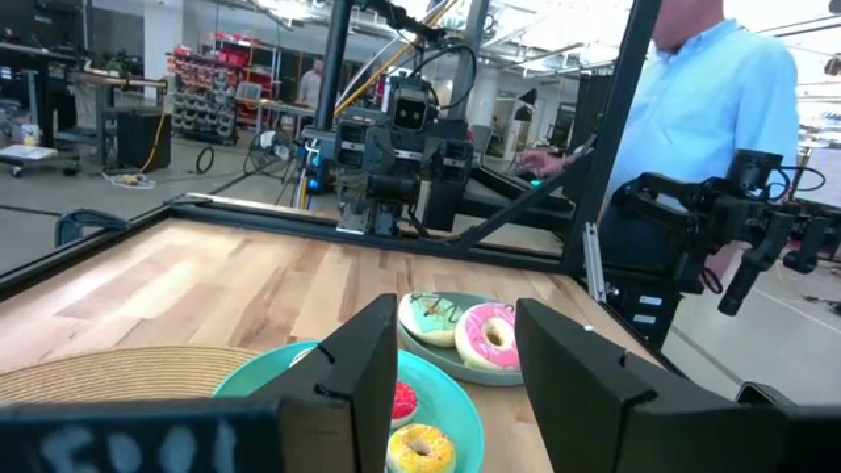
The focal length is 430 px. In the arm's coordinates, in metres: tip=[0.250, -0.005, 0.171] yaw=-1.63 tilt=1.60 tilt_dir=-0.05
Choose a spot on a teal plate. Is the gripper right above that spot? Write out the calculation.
Teal plate: pixel (448, 413)
Spot straight below the gripper: below the image
Offset right in the image ≈ 0.038 m
Offset up in the image ≈ 0.162 m
Image right, in the arm's axes = (cos(yaw), sin(yaw)) = (cos(-1.63), sin(-1.63)) = (-0.059, -0.998)
Image up, in the arm's axes = (-sin(yaw), cos(yaw)) = (0.998, -0.059)
Move = offset right × image right + offset up × image up = 0.038 × (-0.059, -0.998) + 0.162 × (0.998, -0.059) = (0.159, -0.047) m
New position = tip + move = (0.250, -0.005) + (0.159, -0.047) = (0.409, -0.052) m
Distance to move = √(0.159² + (-0.047)²) = 0.166 m
Lined up (within 0.02 m)? 0.166 ≥ 0.02, so no
